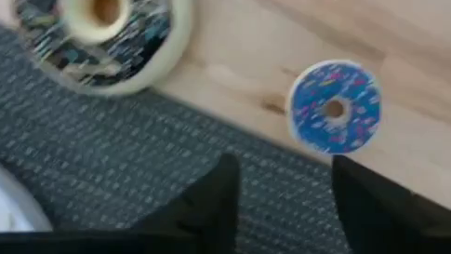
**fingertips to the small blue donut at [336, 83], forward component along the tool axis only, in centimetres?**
5.1 centimetres

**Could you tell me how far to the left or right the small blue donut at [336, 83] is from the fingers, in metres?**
right 0.028 metres

